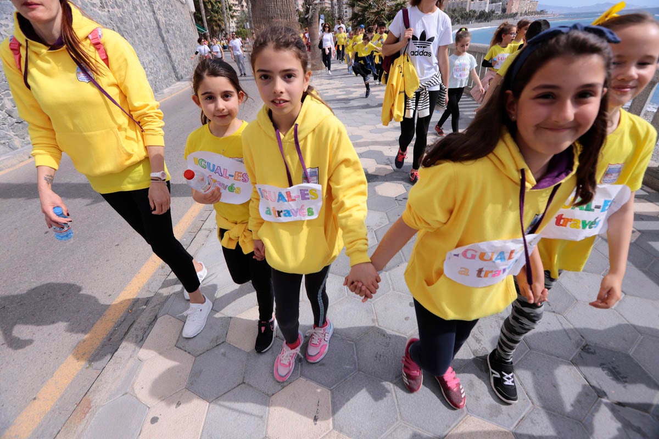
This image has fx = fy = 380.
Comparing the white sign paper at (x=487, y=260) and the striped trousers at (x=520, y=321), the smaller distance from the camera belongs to the white sign paper.
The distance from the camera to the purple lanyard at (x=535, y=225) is 985 mm.
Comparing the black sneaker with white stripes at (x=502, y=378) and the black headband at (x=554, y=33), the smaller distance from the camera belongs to the black headband.
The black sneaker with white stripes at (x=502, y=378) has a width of 90 mm.
